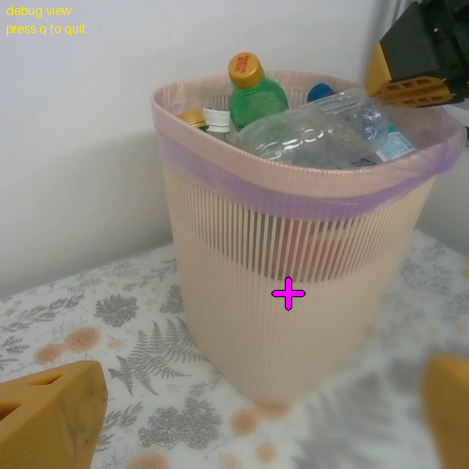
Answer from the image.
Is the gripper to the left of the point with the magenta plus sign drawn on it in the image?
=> yes
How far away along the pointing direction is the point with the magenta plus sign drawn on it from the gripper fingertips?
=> about 19.7 centimetres
